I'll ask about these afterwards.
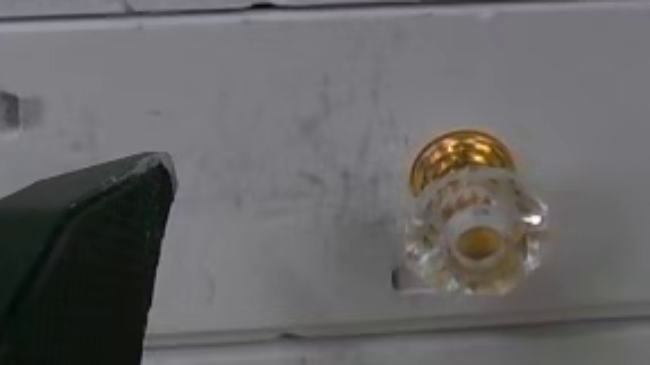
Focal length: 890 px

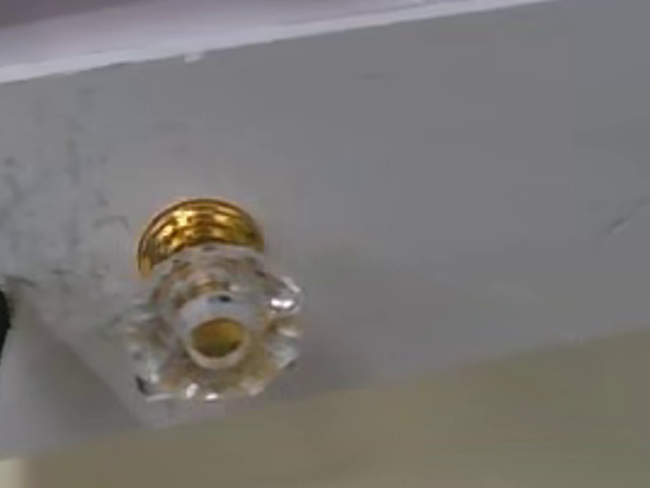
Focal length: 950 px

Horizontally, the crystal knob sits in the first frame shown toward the right.
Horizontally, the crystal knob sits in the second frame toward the left.
